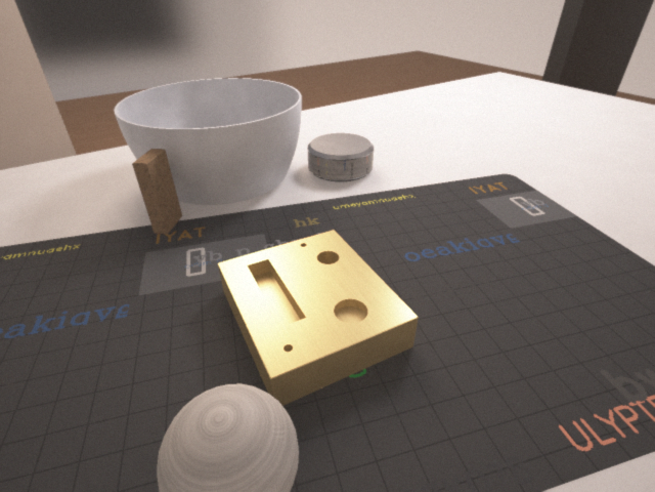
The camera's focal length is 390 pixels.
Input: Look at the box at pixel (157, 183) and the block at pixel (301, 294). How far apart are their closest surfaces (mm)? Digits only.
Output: 113
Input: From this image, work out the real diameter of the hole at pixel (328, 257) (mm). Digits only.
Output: 18
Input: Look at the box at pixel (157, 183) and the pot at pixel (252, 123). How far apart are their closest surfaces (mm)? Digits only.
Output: 4
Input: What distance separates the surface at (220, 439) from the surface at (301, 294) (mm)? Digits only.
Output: 128
